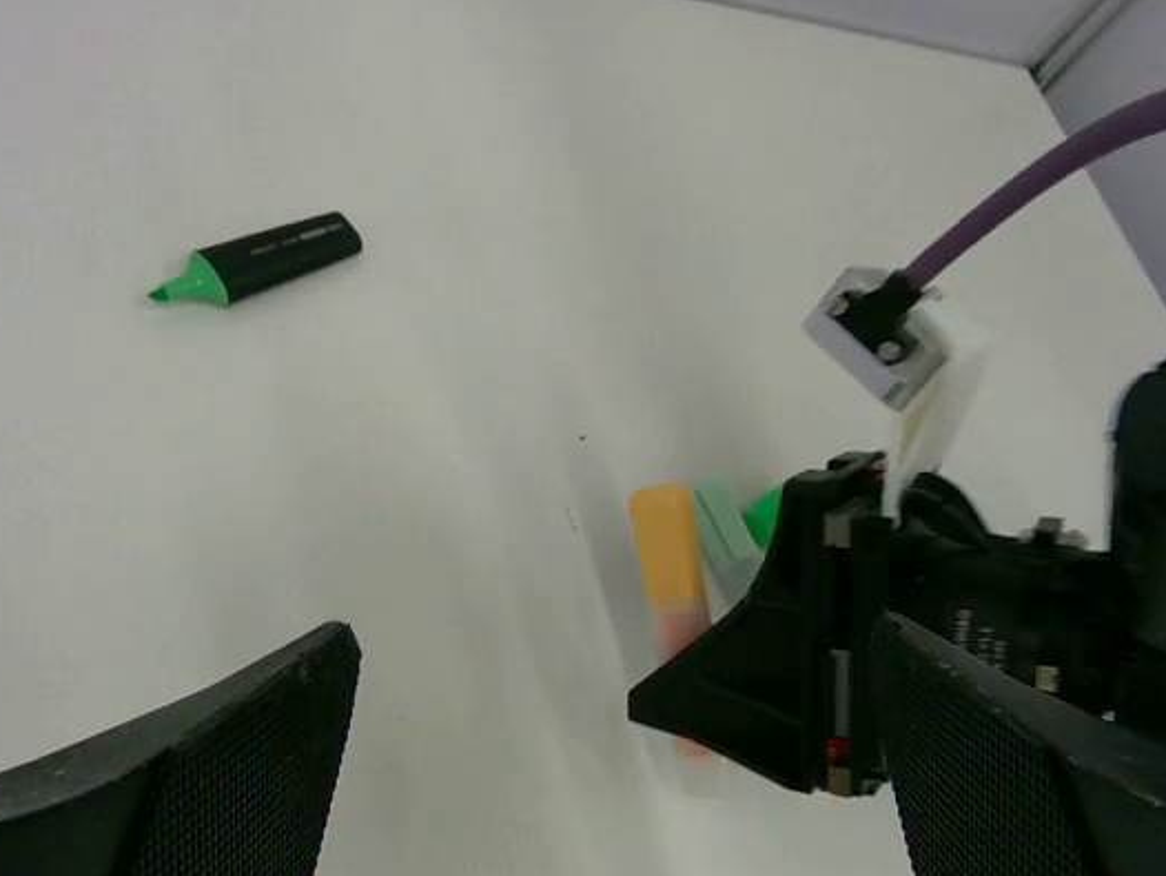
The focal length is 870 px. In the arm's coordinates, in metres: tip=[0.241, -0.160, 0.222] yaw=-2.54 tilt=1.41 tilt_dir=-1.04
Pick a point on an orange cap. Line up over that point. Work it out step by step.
Orange cap: at (661, 513)
Spot straight below the gripper: (392, 840)
Error right in the picture ≈ 0.069 m
Error up in the picture ≈ 0.106 m
Picture right, in the arm's axes = (cos(yaw), sin(yaw)) = (cos(-2.54), sin(-2.54)) = (-0.824, -0.566)
Picture up, in the arm's axes = (-sin(yaw), cos(yaw)) = (0.566, -0.824)
Move = error right × picture right + error up × picture up = 0.069 × (-0.824, -0.566) + 0.106 × (0.566, -0.824) = (0.003, -0.126) m
New position = tip + move = (0.241, -0.160) + (0.003, -0.126) = (0.244, -0.286) m
Length of the move = √(0.003² + (-0.126)²) = 0.126 m
Lined up before moving (within 0.02 m)? 0.126 ≥ 0.02, so no
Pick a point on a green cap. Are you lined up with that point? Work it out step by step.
Green cap: at (198, 282)
Spot straight below the gripper: (392, 840)
Error right in the picture ≈ -0.114 m
Error up in the picture ≈ 0.216 m
Picture right, in the arm's axes = (cos(yaw), sin(yaw)) = (cos(-2.54), sin(-2.54)) = (-0.824, -0.566)
Picture up, in the arm's axes = (-sin(yaw), cos(yaw)) = (0.566, -0.824)
Move = error right × picture right + error up × picture up = -0.114 × (-0.824, -0.566) + 0.216 × (0.566, -0.824) = (0.216, -0.113) m
New position = tip + move = (0.241, -0.160) + (0.216, -0.113) = (0.457, -0.273) m
Length of the move = √(0.216² + (-0.113)²) = 0.244 m
Lined up (within 0.02 m)? 0.244 ≥ 0.02, so no
